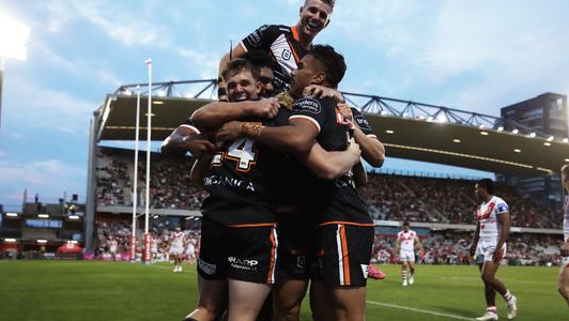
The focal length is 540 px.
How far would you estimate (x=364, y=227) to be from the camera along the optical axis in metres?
3.52

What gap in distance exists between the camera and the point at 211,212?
3.21m

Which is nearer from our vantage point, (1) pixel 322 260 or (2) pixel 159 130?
(1) pixel 322 260

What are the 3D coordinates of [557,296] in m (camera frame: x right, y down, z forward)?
(7.02, 3.50, 13.58)

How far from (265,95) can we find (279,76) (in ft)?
2.88

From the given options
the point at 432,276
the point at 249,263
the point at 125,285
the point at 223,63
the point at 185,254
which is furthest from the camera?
the point at 185,254

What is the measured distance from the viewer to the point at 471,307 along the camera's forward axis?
413 inches

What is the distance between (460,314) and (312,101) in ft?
24.0

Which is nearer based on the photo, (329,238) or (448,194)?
(329,238)

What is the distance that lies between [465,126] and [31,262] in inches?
1368

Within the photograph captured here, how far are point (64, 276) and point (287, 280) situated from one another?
16.5m

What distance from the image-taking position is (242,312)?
3039mm

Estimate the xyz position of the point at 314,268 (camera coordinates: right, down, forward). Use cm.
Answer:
(20, 70, 350)

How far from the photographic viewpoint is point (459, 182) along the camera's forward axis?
64989 millimetres

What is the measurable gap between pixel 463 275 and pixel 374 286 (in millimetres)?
10669

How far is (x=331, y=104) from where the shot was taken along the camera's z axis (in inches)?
135

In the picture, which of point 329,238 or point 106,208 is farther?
point 106,208

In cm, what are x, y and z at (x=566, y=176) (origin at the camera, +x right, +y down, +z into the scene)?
(389, 21, 733)

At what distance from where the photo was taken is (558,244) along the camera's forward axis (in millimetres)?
60860

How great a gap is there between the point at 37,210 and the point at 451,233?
46.2 metres

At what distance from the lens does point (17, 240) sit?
191ft

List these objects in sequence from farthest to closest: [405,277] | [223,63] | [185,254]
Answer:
1. [185,254]
2. [405,277]
3. [223,63]

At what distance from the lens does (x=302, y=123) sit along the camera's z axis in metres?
3.16
